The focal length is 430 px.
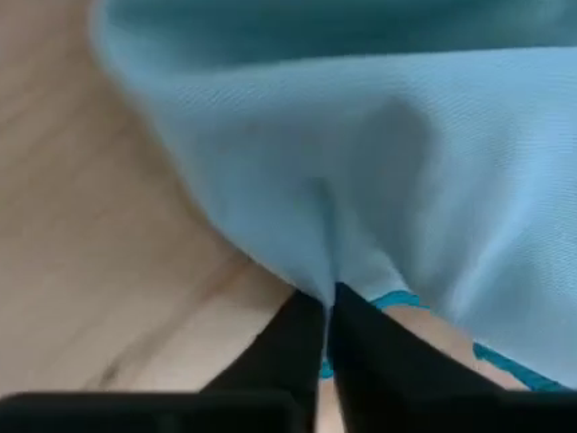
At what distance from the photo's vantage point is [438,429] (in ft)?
0.154

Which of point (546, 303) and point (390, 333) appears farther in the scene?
point (546, 303)

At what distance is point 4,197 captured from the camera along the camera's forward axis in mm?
62

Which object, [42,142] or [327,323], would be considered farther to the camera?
[327,323]

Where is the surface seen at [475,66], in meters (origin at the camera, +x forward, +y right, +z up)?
(0.086, 0.037, 0.030)

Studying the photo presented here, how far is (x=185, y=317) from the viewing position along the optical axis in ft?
0.286

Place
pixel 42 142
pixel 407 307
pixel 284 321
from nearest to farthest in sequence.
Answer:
pixel 42 142
pixel 284 321
pixel 407 307

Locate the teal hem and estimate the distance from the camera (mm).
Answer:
[395,302], 121 mm

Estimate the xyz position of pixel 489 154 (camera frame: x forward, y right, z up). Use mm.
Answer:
(90, 41, 13)

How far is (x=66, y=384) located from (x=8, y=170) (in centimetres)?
4.4

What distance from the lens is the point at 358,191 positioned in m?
0.096

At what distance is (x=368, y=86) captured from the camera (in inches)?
3.25

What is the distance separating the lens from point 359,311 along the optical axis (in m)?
0.086

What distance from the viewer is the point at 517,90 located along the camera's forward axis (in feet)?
0.287

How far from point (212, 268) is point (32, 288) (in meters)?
0.031

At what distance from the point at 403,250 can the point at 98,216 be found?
2.63 inches

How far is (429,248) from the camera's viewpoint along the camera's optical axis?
0.100 meters

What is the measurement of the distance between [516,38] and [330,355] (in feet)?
0.281
